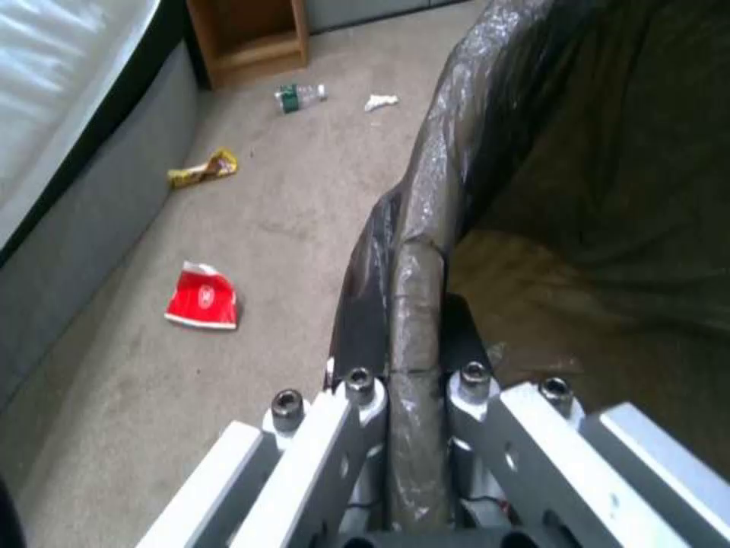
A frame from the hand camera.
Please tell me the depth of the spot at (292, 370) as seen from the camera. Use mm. Roughly 665 mm
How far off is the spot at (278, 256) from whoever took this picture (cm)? Roughly 85.9 cm
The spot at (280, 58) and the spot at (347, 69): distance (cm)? Roughly 28.6 cm
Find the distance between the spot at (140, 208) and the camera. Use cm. Roughly 94.8 cm
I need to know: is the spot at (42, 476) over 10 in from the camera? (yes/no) Yes
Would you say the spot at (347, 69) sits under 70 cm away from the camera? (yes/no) No
